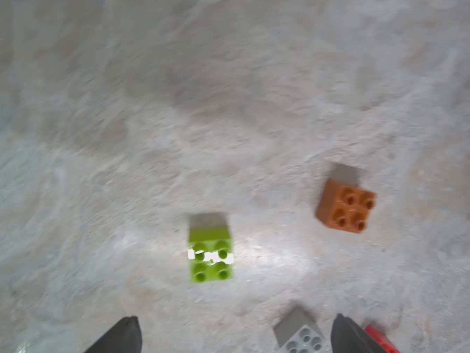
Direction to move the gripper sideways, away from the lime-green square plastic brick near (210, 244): right.
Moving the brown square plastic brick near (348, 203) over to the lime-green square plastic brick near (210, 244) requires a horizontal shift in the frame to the left.
